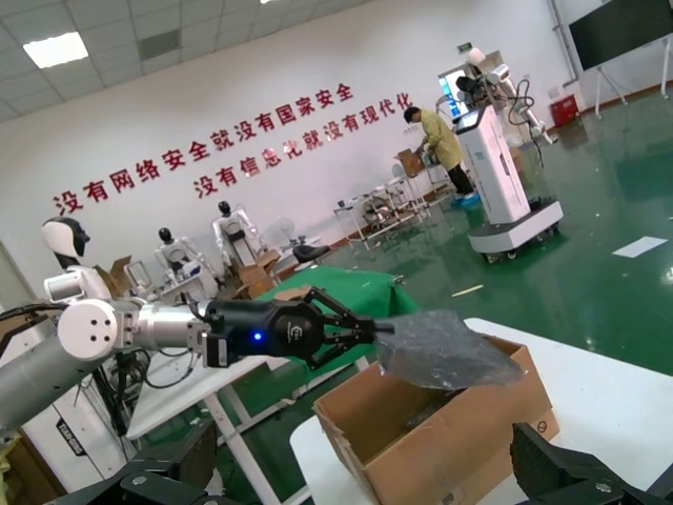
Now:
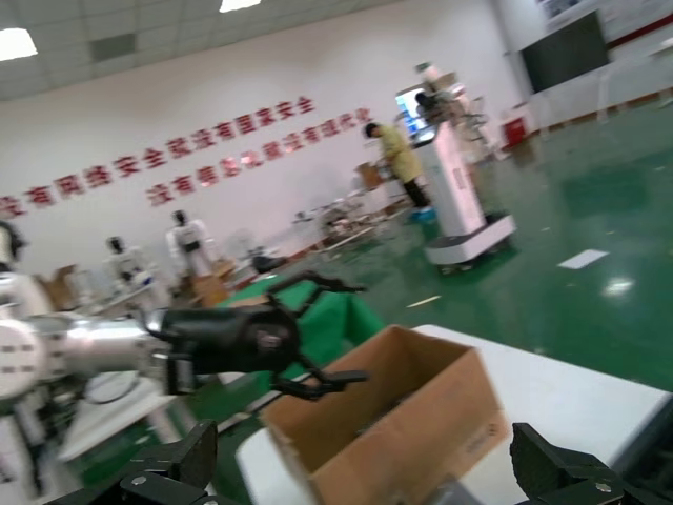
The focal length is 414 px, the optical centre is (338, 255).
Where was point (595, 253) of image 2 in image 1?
[653, 240]
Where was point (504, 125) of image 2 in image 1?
[553, 105]
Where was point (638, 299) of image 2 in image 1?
out of view
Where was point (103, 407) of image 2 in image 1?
[162, 391]
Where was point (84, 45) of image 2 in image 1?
[132, 45]
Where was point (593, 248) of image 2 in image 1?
[650, 235]
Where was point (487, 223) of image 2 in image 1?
[534, 210]
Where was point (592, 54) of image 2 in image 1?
[654, 21]
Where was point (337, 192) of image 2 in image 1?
[377, 179]
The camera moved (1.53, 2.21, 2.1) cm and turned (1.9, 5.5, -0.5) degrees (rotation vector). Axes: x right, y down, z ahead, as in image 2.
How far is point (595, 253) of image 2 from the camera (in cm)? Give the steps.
In image 1: (653, 240)
Lens distortion: small
With the camera's turn undone = (653, 240) rotated by (-1.9, -5.5, 0.5) degrees = (594, 257)
Shift in y = 257 − 253 = 4 px, too small to triangulate
Depth ≈ 274.2 cm
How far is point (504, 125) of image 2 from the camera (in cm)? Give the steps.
In image 1: (553, 105)
Lens distortion: small
With the camera's turn undone = (553, 105) rotated by (-1.9, -5.5, 0.5) degrees = (504, 128)
Shift in y = 128 − 125 = 3 px, too small to triangulate
Depth ≈ 738.6 cm
